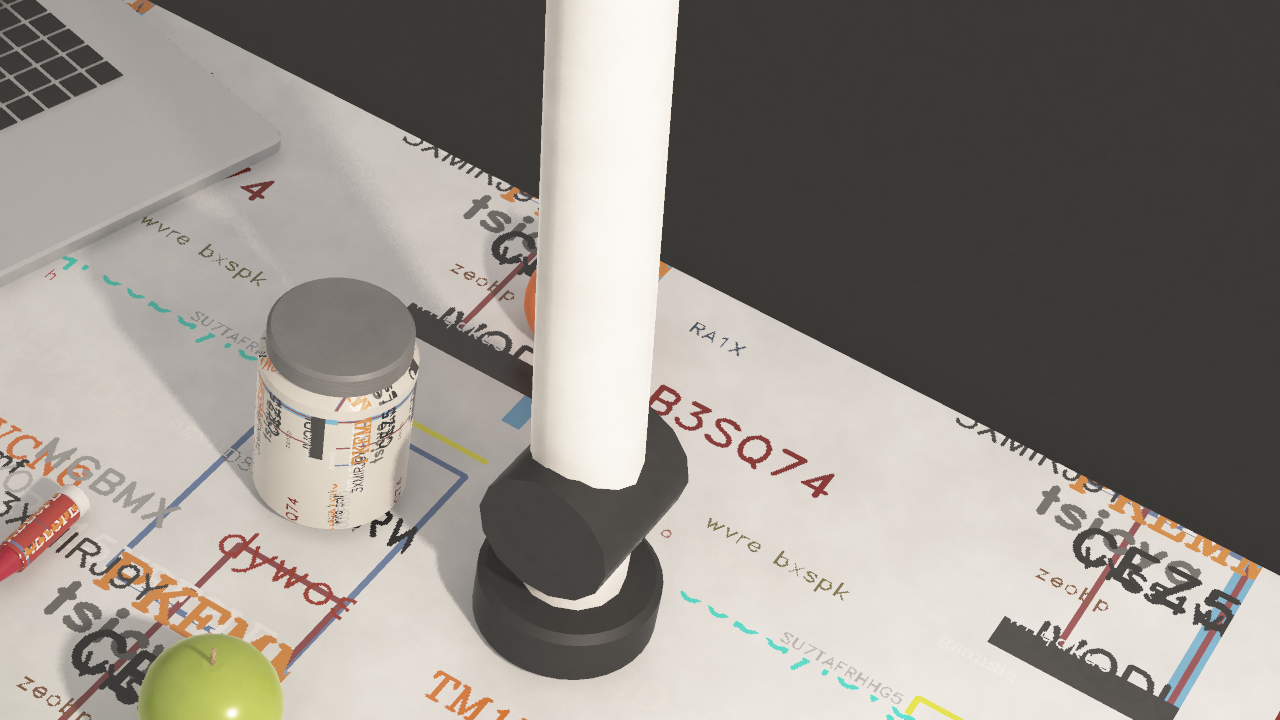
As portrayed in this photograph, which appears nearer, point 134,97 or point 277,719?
point 277,719

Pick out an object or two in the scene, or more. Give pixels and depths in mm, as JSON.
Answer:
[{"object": "jar", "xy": [334, 403], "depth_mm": 1342}]

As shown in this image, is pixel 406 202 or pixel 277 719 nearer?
pixel 277 719

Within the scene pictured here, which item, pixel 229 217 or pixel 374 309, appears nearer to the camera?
pixel 374 309

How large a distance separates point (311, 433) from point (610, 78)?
31.2cm

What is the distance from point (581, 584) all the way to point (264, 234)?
0.37m

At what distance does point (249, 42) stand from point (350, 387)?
53.88 inches

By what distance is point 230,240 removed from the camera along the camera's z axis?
1.56 metres

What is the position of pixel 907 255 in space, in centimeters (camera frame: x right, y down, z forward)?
(25.3, -9.9, 255.4)

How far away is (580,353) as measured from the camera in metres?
1.23

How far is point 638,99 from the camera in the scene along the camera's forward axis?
114.1 cm

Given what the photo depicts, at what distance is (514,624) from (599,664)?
0.05 meters

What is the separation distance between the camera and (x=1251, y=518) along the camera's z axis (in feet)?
7.77

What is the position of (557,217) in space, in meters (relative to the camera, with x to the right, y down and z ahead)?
(-0.036, -0.063, 1.189)

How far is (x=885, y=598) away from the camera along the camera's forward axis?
4.694 feet

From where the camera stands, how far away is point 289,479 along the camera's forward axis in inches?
54.48

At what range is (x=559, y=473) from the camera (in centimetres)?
128.8

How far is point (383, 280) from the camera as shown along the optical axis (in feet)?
5.09
